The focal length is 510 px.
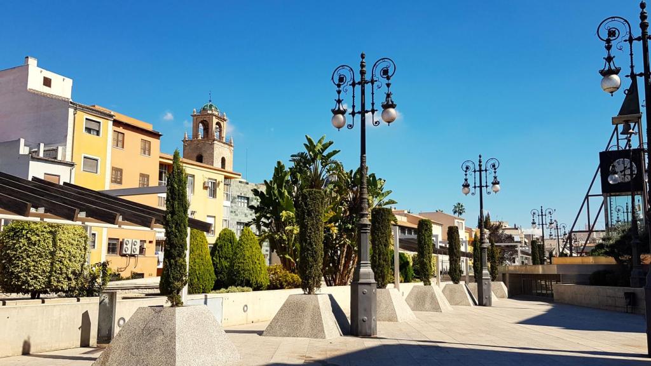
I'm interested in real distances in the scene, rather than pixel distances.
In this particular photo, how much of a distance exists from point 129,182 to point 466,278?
2421cm

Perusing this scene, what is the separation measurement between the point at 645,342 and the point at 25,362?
42.5 feet

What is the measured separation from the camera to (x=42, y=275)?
388 inches

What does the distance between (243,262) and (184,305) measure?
677 cm

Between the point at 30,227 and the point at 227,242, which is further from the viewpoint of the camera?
the point at 227,242

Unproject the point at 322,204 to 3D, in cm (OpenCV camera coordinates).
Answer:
(-7, 55, 1282)

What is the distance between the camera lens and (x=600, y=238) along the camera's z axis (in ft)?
134

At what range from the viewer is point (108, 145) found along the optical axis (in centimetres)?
3341

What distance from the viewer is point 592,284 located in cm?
2823

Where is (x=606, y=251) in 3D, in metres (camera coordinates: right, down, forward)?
(16.11, 3.95, 29.20)

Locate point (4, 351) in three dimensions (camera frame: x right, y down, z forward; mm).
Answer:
(-5400, 2842, 8586)

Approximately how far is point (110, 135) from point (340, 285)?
1991 centimetres

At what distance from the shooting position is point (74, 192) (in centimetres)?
1575

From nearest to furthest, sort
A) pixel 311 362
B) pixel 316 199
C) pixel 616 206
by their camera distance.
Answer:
pixel 311 362, pixel 316 199, pixel 616 206

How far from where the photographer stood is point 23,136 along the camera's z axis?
3228 cm

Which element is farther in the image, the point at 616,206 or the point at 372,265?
the point at 616,206

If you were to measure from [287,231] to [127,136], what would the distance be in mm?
20074

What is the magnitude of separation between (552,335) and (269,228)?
39.0ft

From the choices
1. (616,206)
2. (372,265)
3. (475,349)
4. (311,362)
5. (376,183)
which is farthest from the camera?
(616,206)

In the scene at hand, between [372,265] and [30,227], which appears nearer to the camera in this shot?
[30,227]

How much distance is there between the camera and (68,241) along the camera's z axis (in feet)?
34.1

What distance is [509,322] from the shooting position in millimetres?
16844

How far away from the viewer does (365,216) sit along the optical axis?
1247 cm
